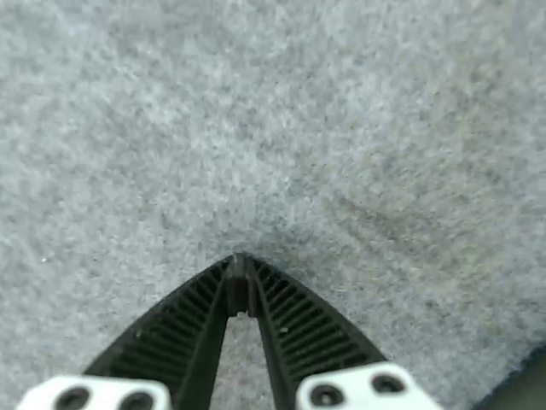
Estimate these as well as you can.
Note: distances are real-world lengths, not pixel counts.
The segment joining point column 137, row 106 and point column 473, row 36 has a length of 0.091 metres.
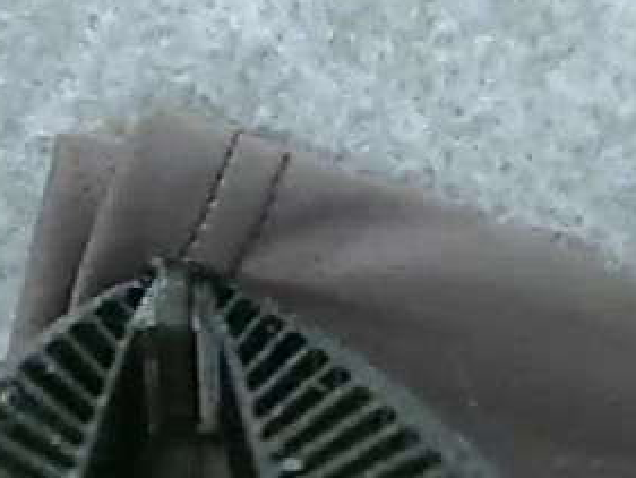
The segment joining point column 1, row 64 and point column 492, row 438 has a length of 0.075 metres.
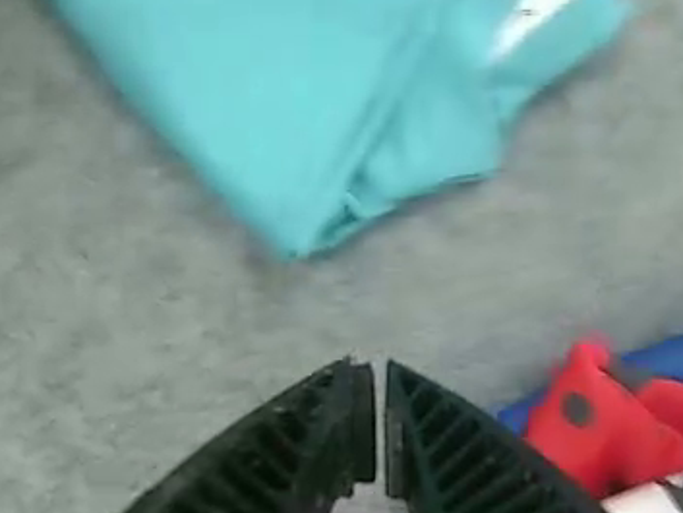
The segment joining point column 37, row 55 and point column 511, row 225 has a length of 0.141 metres.
